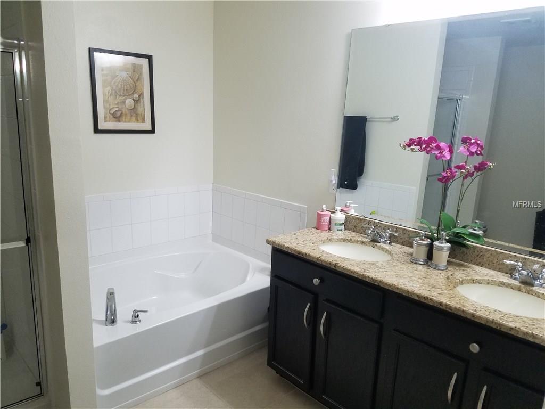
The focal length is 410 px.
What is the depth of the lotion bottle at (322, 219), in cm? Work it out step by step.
Edges: (324, 204), (322, 230)
Physical size ≈ 16.5 cm
Size in the image = √((324 − 322)² + (230 − 204)²) = 26 px
Distance = focal length × physical size / size in the image = 410 × 16.5 / 26 = 260.2 cm
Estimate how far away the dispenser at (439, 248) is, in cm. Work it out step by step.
Edges: (443, 231), (438, 270)
Physical size ≈ 18.6 cm
Size in the image = √((443 − 438)² + (270 − 231)²) = 39 px
Distance = focal length × physical size / size in the image = 410 × 18.6 / 39 = 195.5 cm
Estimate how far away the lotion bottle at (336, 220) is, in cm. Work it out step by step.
Edges: (338, 207), (337, 231)
Physical size ≈ 15.4 cm
Size in the image = √((338 − 337)² + (231 − 207)²) = 24 px
Distance = focal length × physical size / size in the image = 410 × 15.4 / 24 = 263.1 cm
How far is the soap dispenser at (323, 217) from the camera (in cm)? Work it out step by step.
Edges: (324, 204), (322, 230)
Physical size ≈ 16.6 cm
Size in the image = √((324 − 322)² + (230 − 204)²) = 26 px
Distance = focal length × physical size / size in the image = 410 × 16.6 / 26 = 261.8 cm
